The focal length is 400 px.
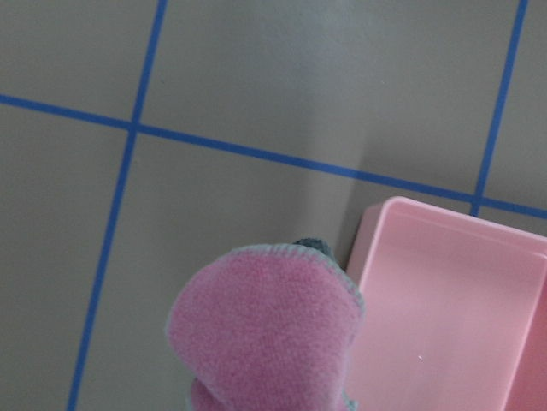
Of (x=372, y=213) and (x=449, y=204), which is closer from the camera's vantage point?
(x=372, y=213)

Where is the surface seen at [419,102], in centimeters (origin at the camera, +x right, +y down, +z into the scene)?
(16.5, -11.6, 45.0)

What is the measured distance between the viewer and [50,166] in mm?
449

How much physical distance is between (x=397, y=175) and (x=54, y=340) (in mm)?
438

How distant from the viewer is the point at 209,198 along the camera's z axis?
451 millimetres

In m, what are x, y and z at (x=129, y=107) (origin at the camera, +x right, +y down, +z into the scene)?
(-0.164, -0.109, 0.448)

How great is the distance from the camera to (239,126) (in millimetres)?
449

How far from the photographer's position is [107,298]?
454 mm

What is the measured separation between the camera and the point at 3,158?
0.448 metres

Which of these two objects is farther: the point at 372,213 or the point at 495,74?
the point at 495,74

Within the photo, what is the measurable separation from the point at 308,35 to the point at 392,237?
9.75 inches

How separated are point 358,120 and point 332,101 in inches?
1.46

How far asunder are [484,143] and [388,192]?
123mm

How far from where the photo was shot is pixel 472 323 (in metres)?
0.455

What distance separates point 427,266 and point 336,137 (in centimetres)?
18.1

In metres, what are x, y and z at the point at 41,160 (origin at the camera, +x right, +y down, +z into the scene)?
(-0.265, -0.050, 0.449)

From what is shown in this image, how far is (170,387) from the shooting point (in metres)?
0.458

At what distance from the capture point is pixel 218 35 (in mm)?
446

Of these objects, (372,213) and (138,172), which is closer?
(372,213)

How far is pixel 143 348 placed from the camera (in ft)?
1.496

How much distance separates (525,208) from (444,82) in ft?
0.565
